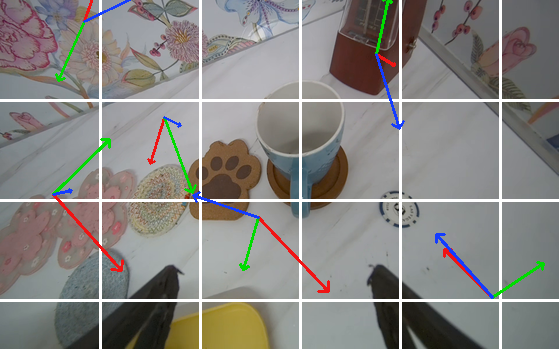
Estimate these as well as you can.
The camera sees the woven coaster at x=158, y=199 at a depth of 303 millimeters.
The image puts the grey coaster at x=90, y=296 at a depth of 262 millimeters.
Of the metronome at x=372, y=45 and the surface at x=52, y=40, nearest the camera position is the metronome at x=372, y=45.
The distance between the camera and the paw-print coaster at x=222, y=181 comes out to 293 millimeters.
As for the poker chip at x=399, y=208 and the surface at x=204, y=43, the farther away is the surface at x=204, y=43.
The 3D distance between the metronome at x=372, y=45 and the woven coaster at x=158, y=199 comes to 369 millimeters.
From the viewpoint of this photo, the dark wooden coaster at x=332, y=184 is 249 millimeters away.
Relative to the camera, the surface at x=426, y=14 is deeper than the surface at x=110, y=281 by 125 millimeters.
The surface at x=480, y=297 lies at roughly 183 millimeters from the camera.
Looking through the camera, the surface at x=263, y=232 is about 253 millimeters away.
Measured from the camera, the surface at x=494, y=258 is 192 millimeters away.
